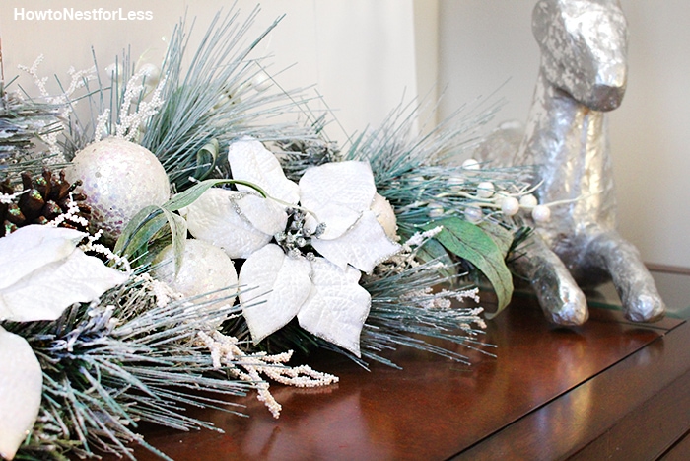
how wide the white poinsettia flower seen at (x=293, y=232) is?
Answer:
16.9 cm
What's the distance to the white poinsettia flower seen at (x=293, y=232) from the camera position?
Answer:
80.7 cm
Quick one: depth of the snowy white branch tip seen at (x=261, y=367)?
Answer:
70.5 cm
